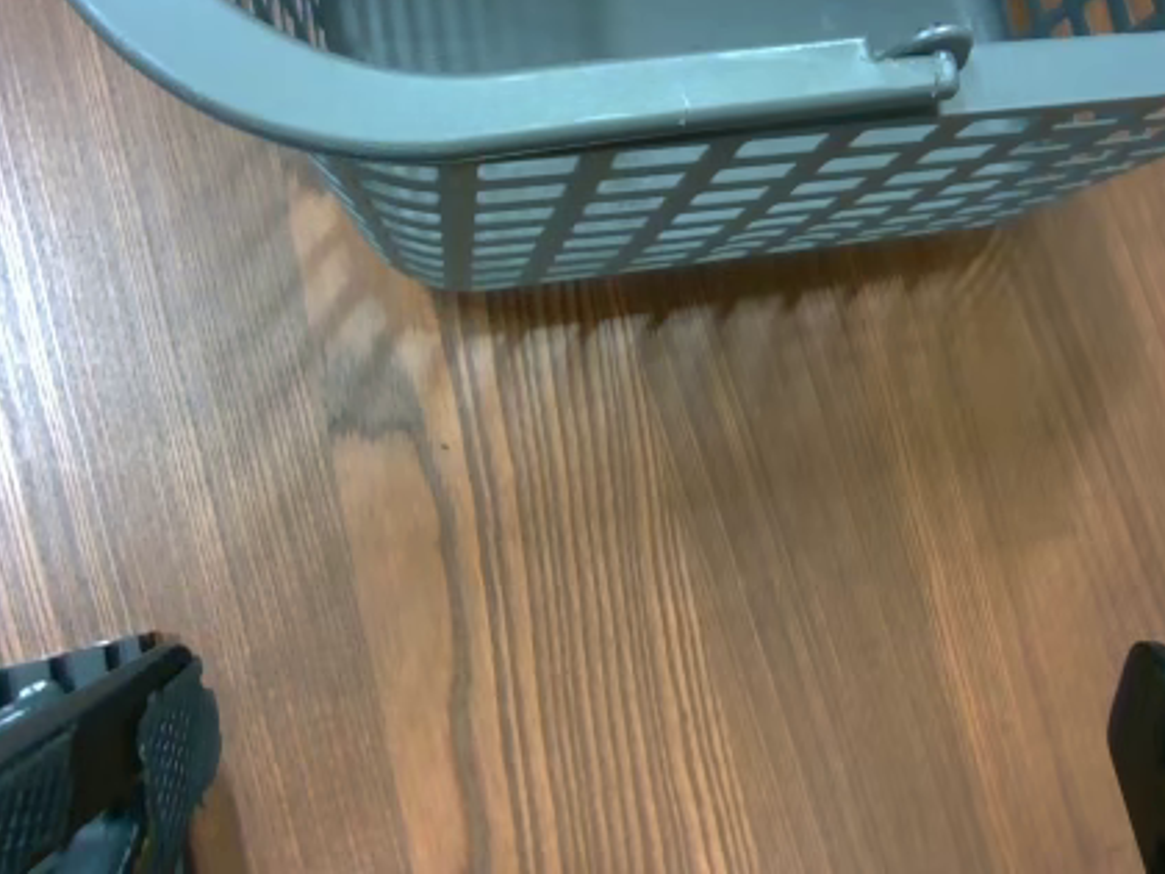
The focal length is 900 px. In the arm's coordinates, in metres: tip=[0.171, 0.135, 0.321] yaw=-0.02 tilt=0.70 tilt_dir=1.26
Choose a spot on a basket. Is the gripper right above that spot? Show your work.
Basket: at (611, 73)
Spot straight below the gripper: (487, 596)
Offset right in the picture: about 0.003 m
Offset up in the picture: about 0.106 m
Picture right, in the arm's axes = (cos(yaw), sin(yaw)) = (cos(-0.02), sin(-0.02)) = (1.000, -0.020)
Picture up, in the arm's axes = (-sin(yaw), cos(yaw)) = (0.020, 1.000)
Move = offset right * picture right + offset up * picture up = 0.003 * (1.000, -0.020) + 0.106 * (0.020, 1.000) = (0.005, 0.106) m
New position = tip + move = (0.171, 0.135) + (0.005, 0.106) = (0.176, 0.241) m
Distance to move = sqrt(0.005^2 + 0.106^2) = 0.106 m
Lined up (within 0.02 m)? 0.106 >= 0.02, so no
